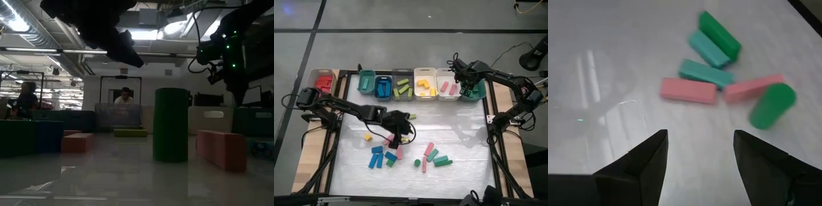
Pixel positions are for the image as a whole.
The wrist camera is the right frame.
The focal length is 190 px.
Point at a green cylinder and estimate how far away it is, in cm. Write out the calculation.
Location: (770, 105)
Endpoints: (762, 96), (781, 115)
Size in the image = sqrt((781 - 762)**2 + (115 - 96)**2) = 27 px
Actual size ~ 2.8 cm
Depth = focal length * actual size / size in the image = 190 * 2.8 / 27 = 19.7 cm
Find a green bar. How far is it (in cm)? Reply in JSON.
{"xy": [720, 35], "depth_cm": 27.1}
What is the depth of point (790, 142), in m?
0.228
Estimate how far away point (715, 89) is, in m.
0.248
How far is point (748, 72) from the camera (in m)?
0.275
